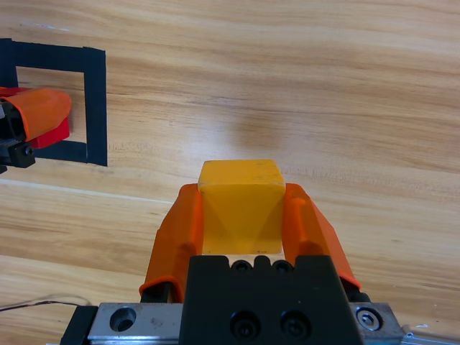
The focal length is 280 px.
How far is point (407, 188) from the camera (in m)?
0.25
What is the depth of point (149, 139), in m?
0.26
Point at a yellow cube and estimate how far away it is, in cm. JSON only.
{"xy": [241, 190], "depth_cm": 13.2}
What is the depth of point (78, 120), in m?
0.26
